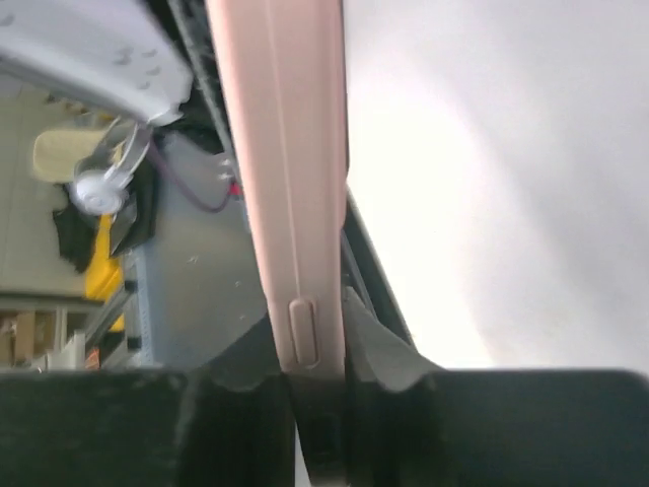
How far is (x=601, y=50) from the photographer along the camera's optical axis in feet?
0.912

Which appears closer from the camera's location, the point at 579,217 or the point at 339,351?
the point at 339,351

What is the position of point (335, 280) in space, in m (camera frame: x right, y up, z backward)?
(0.002, -0.006, -0.070)

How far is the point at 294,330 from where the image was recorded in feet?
0.244

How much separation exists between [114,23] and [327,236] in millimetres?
405

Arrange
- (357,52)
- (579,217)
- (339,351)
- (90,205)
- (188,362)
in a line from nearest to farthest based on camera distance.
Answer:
(339,351) → (579,217) → (357,52) → (188,362) → (90,205)

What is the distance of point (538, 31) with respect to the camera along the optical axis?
0.312 metres

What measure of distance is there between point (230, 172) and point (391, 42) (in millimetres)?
308

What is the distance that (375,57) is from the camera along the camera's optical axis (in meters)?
0.435

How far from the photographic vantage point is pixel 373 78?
0.430 m

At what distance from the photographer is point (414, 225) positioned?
1.189 ft

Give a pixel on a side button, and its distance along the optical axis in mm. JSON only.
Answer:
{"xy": [304, 333], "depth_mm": 74}

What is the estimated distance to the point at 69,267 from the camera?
9.723 ft

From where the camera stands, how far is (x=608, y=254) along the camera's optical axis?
0.255 metres

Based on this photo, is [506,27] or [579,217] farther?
[506,27]

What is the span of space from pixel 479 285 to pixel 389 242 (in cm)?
9.7

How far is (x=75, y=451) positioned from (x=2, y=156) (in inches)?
141.41

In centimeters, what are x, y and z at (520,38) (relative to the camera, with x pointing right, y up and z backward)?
(16.0, 17.3, -32.2)
